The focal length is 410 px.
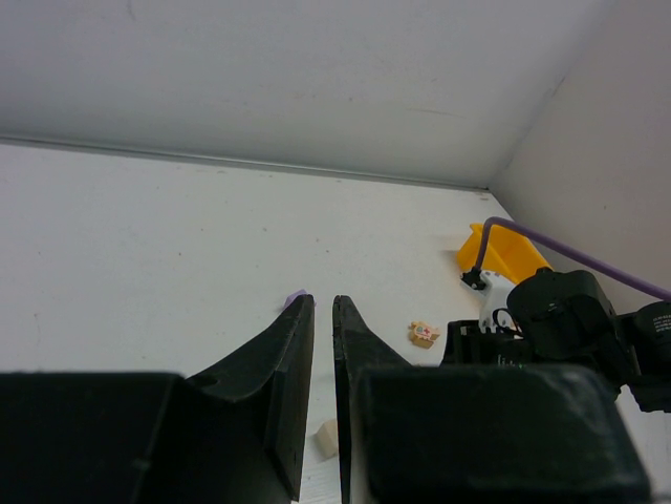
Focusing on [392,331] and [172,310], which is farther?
[392,331]

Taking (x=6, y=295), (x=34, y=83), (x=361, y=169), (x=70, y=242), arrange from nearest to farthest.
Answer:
(x=6, y=295)
(x=70, y=242)
(x=34, y=83)
(x=361, y=169)

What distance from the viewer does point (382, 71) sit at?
2.484ft

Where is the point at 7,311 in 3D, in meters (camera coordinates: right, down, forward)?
(-0.350, 0.057, 0.428)

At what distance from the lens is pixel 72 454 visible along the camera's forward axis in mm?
30

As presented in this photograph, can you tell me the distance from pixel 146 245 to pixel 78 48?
0.306 metres

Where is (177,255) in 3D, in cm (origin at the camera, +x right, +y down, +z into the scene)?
(-21.8, -0.3, 55.4)

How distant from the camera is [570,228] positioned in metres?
0.892

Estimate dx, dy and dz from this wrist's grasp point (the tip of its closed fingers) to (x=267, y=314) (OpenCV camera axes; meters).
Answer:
(-0.086, 0.058, 0.386)

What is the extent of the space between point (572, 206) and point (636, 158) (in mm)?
152

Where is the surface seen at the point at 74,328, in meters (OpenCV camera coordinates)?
(-0.285, 0.076, 0.439)

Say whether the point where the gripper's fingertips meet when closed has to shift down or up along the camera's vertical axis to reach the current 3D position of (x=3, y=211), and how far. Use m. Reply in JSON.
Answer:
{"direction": "up", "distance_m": 0.075}

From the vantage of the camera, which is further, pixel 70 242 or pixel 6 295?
pixel 70 242

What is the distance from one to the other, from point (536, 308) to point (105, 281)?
470 millimetres

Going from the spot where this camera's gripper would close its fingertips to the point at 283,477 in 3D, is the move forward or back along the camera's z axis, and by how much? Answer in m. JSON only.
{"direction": "back", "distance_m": 0.058}

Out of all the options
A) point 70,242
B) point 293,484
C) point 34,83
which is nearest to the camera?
point 293,484

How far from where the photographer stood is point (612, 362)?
1.032 feet

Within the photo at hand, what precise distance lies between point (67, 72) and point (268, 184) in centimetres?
33.8

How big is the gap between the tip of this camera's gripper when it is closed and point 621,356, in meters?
0.282

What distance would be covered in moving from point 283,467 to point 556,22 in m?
0.979

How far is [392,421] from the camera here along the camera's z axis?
0.118 ft

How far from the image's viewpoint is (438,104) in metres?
0.850

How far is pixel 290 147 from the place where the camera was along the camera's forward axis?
80.8cm

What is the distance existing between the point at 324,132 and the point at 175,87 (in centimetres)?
28.2

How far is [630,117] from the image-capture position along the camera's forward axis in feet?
2.544

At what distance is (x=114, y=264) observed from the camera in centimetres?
51.1

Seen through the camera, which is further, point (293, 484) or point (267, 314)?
point (267, 314)
